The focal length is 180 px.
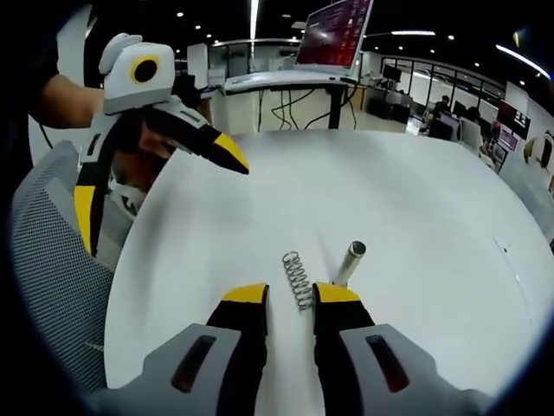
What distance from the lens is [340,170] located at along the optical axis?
296 millimetres

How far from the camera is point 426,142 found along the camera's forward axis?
47.3cm

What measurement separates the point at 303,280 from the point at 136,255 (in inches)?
7.64

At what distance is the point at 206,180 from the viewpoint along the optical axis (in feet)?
0.901

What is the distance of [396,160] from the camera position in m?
0.339

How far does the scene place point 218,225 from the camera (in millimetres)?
202

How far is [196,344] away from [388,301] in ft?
0.504

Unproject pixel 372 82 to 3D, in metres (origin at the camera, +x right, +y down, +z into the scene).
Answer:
(2.514, -3.471, 3.916)

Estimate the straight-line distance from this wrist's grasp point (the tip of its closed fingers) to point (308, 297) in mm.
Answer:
24

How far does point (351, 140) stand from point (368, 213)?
26.1 centimetres

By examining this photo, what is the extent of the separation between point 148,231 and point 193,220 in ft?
0.225

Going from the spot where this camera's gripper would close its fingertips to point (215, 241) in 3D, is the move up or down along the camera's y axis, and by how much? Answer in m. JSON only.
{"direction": "up", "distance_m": 0.023}

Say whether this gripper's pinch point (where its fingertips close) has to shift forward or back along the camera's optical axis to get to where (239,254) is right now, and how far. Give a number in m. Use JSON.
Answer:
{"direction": "forward", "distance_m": 0.048}

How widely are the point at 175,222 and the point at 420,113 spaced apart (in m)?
6.180

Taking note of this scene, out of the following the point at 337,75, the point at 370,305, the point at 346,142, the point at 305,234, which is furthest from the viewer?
the point at 346,142

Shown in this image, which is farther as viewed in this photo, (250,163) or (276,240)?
(250,163)

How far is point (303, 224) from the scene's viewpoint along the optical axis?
0.674 feet

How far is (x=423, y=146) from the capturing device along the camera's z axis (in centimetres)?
44.3

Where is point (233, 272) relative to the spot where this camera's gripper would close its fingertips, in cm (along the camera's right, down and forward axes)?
(-5.1, 0.0, 3.2)

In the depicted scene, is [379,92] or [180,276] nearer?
[180,276]

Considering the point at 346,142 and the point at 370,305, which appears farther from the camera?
the point at 346,142

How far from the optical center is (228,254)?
0.568 ft

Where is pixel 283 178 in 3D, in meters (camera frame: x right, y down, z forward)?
(-0.001, -0.040, 0.274)

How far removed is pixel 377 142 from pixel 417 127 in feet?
16.643

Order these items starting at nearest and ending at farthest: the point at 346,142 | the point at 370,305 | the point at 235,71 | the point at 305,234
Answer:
the point at 370,305
the point at 305,234
the point at 346,142
the point at 235,71

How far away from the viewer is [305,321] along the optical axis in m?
0.124

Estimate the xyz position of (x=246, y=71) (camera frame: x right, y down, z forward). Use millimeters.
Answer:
(-1103, -3918, 4275)
